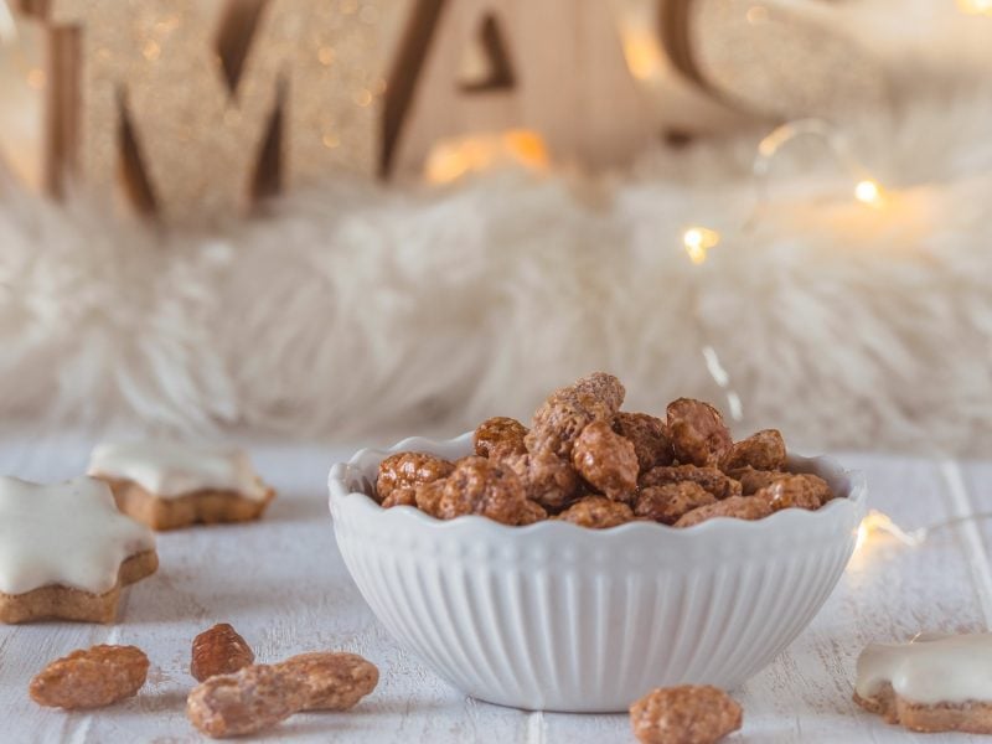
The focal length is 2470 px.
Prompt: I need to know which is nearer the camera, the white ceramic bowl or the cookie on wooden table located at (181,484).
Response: the white ceramic bowl

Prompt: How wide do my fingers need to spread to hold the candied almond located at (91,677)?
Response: 0.012 m

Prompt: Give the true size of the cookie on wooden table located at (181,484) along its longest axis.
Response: 0.049 m

